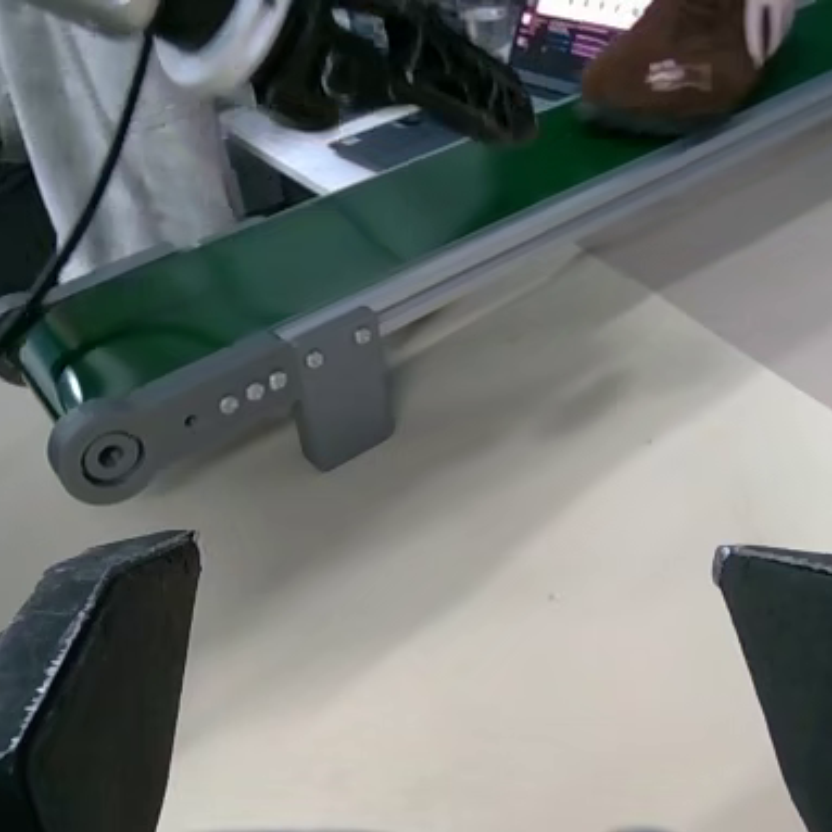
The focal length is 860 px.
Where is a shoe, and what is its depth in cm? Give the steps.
Pixel: (681, 70)
Edges: (587, 68), (763, 68)
Span in pixels = 763 − 587 = 176 px
True span ≈ 7.9 cm
Depth = focal length × true span ÷ span in pixels = 860 × 7.9 ÷ 176 = 38.6 cm
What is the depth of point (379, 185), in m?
0.38
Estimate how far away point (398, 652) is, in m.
0.29
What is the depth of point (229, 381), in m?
0.30
